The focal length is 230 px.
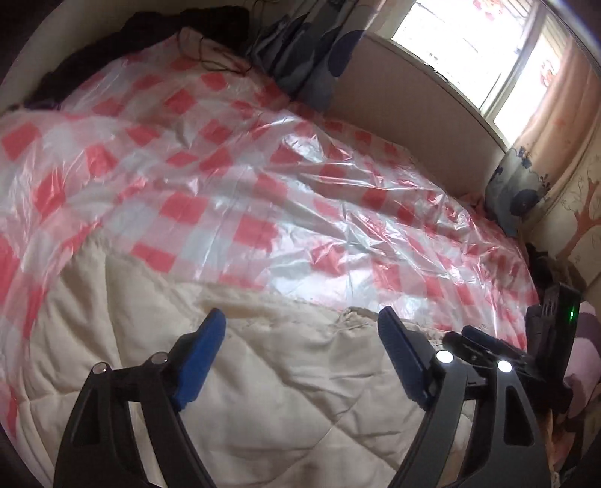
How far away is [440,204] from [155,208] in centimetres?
73.9

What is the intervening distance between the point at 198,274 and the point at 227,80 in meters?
0.481

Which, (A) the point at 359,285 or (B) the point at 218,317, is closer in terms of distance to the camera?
(B) the point at 218,317

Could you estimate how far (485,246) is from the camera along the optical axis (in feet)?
2.036

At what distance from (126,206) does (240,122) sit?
314 mm

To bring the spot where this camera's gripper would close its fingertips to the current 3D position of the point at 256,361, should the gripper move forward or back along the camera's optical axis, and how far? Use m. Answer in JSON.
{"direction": "forward", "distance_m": 0.053}

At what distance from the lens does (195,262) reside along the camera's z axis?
0.802 feet

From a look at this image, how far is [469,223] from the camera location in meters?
0.660

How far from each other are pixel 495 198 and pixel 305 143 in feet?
3.346

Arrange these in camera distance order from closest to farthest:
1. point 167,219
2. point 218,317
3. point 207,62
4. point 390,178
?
point 218,317 → point 167,219 → point 207,62 → point 390,178

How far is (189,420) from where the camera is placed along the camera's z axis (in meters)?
0.124

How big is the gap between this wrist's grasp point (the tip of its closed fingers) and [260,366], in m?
0.090

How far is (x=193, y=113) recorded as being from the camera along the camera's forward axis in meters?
0.375

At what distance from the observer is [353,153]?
0.591m

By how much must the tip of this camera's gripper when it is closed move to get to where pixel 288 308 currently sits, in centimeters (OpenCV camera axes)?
(-1.3, 2.3, 10.5)

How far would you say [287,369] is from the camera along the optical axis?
19.1cm

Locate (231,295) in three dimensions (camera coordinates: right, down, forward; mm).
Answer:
(-68, 43, 218)

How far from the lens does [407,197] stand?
22.18 inches

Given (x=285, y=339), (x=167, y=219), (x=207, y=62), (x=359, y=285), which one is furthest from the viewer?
(x=207, y=62)

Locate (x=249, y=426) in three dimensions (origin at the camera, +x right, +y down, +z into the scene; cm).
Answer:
(-4.0, 13.5, 13.8)

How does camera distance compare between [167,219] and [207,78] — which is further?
[207,78]

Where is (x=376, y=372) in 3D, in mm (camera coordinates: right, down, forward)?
(84, 137, 226)

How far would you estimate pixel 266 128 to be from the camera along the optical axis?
426mm

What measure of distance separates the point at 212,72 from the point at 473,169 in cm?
116.5

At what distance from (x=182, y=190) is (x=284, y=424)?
0.325 meters

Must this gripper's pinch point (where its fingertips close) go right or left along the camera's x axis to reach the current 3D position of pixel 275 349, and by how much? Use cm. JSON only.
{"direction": "left", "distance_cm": 2.4}
